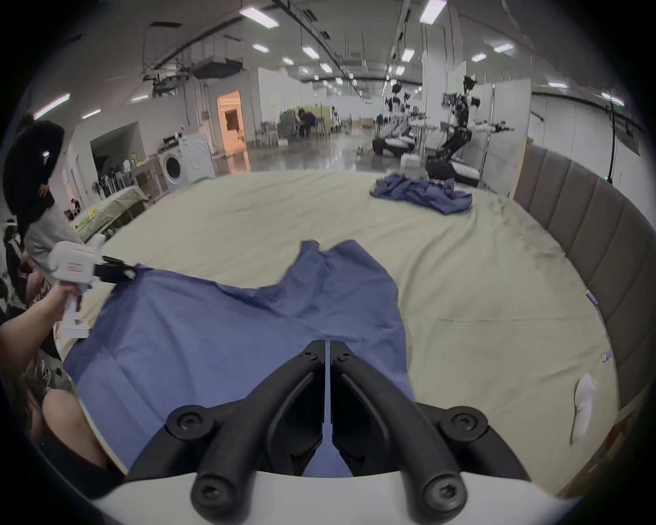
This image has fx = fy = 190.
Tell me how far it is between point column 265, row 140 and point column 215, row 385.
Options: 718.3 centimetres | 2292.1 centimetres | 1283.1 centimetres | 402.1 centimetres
718.3 centimetres
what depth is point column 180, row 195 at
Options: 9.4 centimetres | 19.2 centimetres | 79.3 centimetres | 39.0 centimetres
79.3 centimetres
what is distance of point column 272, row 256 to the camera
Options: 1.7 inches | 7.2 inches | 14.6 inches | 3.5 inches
14.6 inches
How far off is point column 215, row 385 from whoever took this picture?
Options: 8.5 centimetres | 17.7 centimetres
17.7 centimetres
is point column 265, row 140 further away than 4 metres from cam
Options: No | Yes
Yes
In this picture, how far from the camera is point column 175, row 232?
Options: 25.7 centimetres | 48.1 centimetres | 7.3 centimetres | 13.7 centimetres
48.1 centimetres
